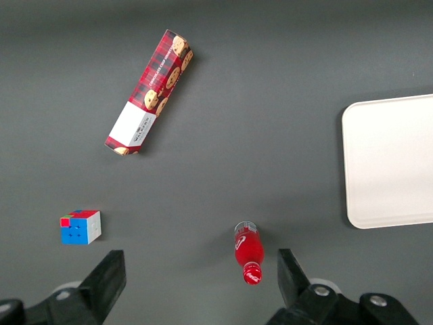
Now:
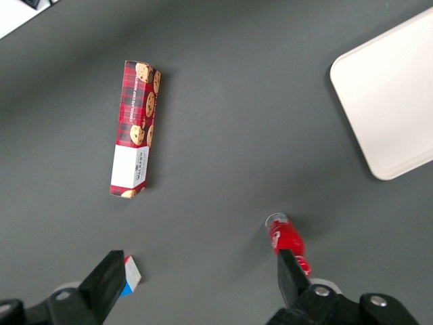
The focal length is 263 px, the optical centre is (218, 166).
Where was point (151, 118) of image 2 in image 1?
[169, 91]
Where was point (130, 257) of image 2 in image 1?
[98, 212]
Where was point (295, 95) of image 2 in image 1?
[305, 121]
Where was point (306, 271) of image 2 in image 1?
[256, 278]
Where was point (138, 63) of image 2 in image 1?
[177, 36]
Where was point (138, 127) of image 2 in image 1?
[154, 93]
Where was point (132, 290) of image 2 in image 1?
[89, 242]
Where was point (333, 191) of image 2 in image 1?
[306, 221]
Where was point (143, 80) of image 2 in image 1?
[176, 53]
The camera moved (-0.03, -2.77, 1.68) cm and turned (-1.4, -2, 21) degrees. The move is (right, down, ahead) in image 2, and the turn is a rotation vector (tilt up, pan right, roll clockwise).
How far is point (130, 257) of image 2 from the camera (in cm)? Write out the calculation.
In image 1: (98, 212)
Lens distortion: small
Corrected for the turn = (98, 212) rotated by (1.4, 2, -21) degrees = (132, 242)
Disparity in y = 242 - 257 = -15 px
Pixels from centre = 242 - 166 = 76 px
Depth = (focal length · move down - pixels from centre · move ahead) / disparity = (263 · (-2.77) - 76 · 1.68) / (-15) = (-728.51 - 127.68) / (-15) = -856.19 / (-15) = 57.1 cm
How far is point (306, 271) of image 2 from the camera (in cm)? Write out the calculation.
In image 1: (256, 278)
Lens distortion: small
Corrected for the turn = (256, 278) rotated by (1.4, 2, -21) degrees = (301, 249)
Disparity in y = 249 - 271 = -22 px
Pixels from centre = 249 - 166 = 83 px
Depth = (focal length · move down - pixels from centre · move ahead) / disparity = (263 · (-2.77) - 83 · 1.68) / (-22) = (-728.51 - 139.44) / (-22) = -867.95 / (-22) = 39.5 cm
